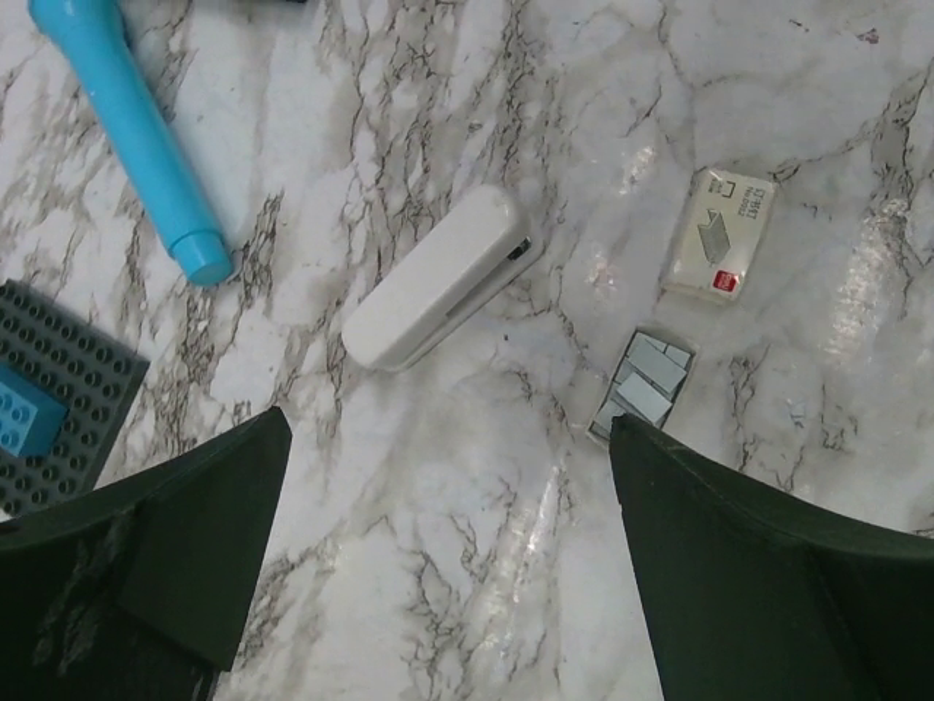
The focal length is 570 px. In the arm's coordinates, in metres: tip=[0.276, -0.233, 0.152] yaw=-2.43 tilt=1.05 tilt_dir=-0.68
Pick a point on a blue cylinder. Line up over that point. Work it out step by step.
Blue cylinder: pixel (85, 28)
Spot straight below the gripper: (542, 435)
Offset right in the image ≈ -0.259 m
Offset up in the image ≈ 0.239 m
Image right, in the arm's axes = (cos(yaw), sin(yaw)) = (cos(-2.43), sin(-2.43)) = (-0.757, -0.653)
Image up, in the arm's axes = (-sin(yaw), cos(yaw)) = (0.653, -0.757)
Move = offset right × image right + offset up × image up = -0.259 × (-0.757, -0.653) + 0.239 × (0.653, -0.757) = (0.352, -0.012) m
Target = tip + move = (0.276, -0.233) + (0.352, -0.012) = (0.628, -0.245) m
Length of the move = √(0.352² + (-0.012)²) = 0.352 m
Lined up to begin with (within 0.02 m)? 0.352 ≥ 0.02, so no
